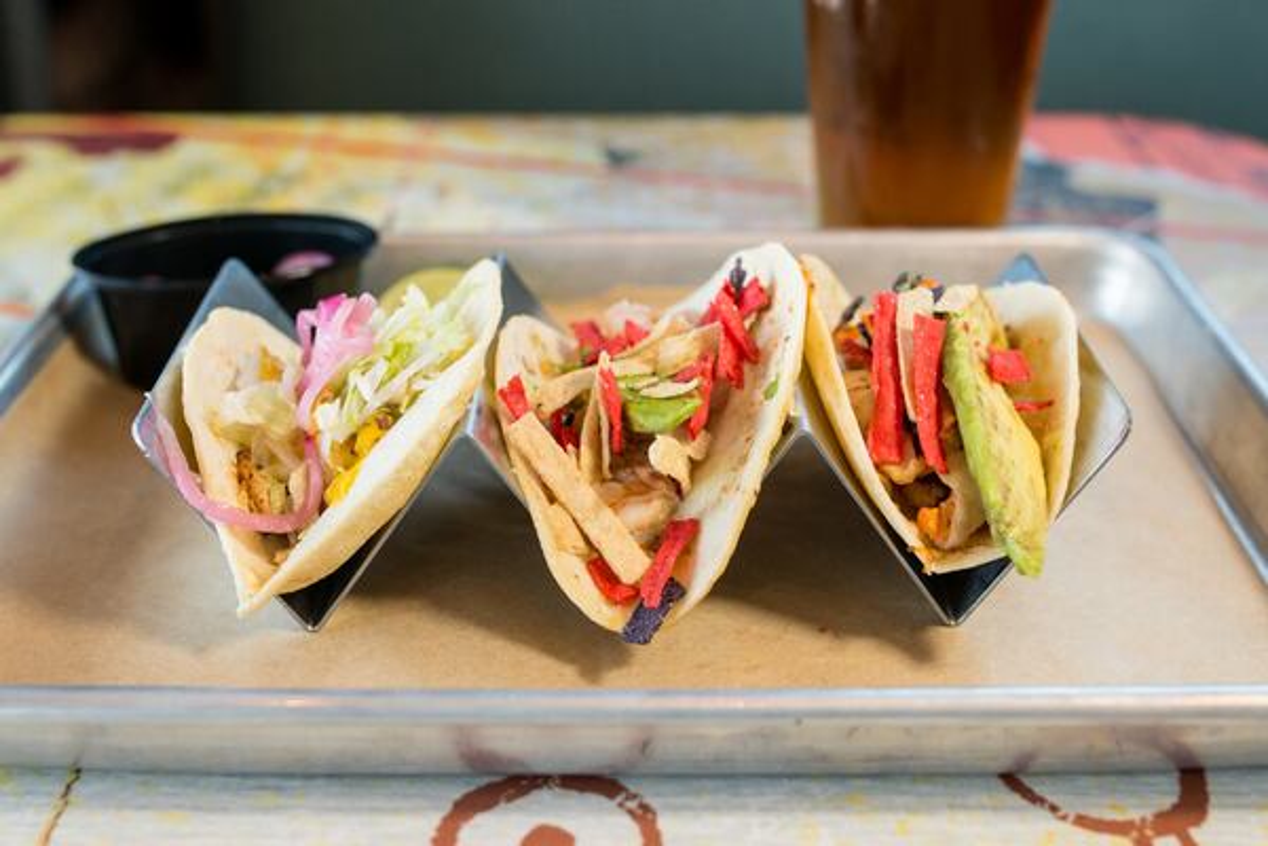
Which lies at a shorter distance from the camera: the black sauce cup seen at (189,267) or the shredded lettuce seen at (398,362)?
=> the shredded lettuce
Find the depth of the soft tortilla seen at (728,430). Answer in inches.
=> approx. 16.7 in
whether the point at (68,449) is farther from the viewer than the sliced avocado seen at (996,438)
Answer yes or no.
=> yes
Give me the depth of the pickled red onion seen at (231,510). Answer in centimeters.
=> approx. 40.9 cm
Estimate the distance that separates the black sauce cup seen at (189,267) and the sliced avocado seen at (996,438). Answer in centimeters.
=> approx. 27.5 cm
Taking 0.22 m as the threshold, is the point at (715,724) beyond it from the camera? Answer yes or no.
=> yes
